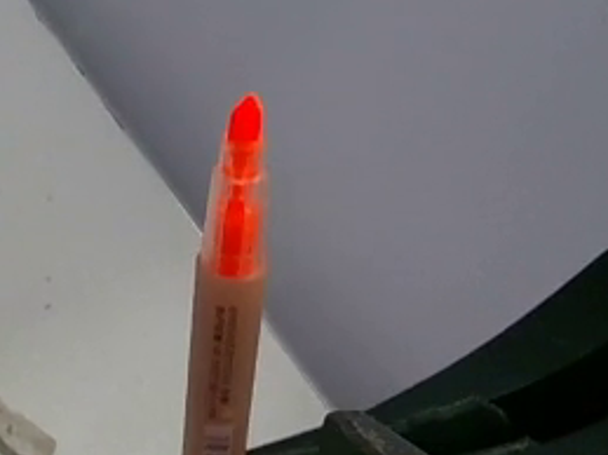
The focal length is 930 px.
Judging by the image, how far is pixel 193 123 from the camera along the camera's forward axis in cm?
75.0

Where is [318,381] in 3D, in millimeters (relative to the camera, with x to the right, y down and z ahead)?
(11, 127, 769)

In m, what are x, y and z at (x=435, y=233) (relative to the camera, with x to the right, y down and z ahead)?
(0.093, 0.006, 0.710)

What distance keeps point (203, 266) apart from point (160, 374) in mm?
452

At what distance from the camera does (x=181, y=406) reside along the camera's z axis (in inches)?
22.65

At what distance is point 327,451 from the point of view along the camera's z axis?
14.2 centimetres

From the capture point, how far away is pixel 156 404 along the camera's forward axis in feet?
1.832

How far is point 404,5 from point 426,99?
0.216 ft

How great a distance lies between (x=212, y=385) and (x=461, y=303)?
0.584 meters

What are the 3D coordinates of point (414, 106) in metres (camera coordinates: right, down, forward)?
(0.074, -0.084, 0.694)

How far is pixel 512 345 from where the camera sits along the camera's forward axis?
216 mm

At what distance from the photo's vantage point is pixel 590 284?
0.736 ft

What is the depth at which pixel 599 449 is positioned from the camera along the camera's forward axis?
0.190 metres

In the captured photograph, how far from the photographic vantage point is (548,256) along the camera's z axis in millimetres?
689

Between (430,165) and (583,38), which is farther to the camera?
(430,165)

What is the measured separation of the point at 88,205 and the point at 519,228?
0.994 feet

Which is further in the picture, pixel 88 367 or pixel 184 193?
pixel 184 193

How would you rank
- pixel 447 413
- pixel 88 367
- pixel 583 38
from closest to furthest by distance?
pixel 447 413 < pixel 88 367 < pixel 583 38

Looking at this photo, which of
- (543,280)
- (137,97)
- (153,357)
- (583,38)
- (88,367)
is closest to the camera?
(88,367)

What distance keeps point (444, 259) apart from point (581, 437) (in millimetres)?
523

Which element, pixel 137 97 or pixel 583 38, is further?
pixel 137 97

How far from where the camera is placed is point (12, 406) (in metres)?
0.467

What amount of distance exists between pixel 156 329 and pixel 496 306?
0.257 metres
